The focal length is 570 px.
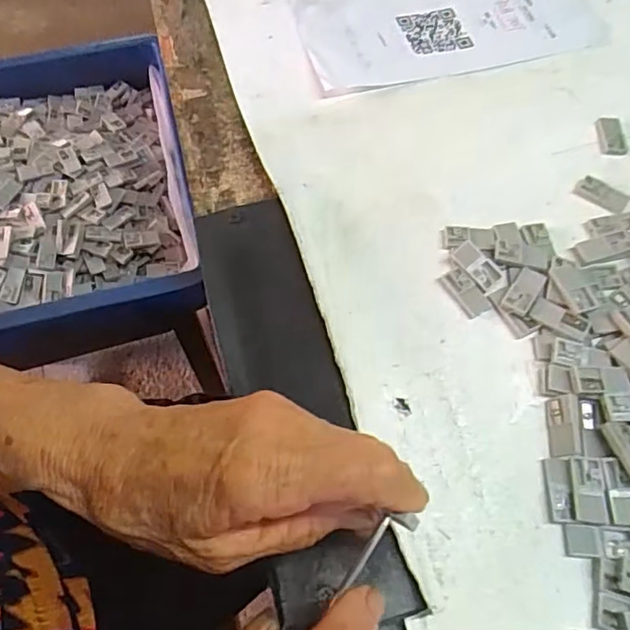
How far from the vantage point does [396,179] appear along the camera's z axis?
13.28 inches

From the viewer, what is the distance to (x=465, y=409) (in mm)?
278

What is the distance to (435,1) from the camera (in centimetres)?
40.9

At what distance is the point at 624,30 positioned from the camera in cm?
39.7

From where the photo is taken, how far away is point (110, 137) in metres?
0.52

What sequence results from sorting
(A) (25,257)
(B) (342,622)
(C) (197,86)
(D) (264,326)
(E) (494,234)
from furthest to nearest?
(A) (25,257)
(C) (197,86)
(E) (494,234)
(D) (264,326)
(B) (342,622)

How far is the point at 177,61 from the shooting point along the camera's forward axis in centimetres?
38.5

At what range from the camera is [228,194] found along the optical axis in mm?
333

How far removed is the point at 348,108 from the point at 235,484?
270 mm

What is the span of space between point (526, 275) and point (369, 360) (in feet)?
0.32

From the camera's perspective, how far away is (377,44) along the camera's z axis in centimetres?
39.0

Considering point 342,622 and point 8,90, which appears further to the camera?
point 8,90

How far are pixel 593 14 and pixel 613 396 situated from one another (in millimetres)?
291

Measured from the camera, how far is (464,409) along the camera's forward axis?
10.94 inches

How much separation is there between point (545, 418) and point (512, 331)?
0.151 feet

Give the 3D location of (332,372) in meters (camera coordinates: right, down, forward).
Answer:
(0.008, 0.027, 0.270)

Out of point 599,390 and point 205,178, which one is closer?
point 599,390

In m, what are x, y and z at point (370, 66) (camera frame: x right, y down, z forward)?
(0.037, -0.167, 0.377)

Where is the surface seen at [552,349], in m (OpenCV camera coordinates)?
(0.118, 0.017, 0.287)

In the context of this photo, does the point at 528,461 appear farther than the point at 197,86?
No

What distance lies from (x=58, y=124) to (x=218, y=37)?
0.747 feet

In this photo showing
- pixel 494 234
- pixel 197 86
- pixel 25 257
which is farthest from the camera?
pixel 25 257

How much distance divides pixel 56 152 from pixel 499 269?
400 millimetres
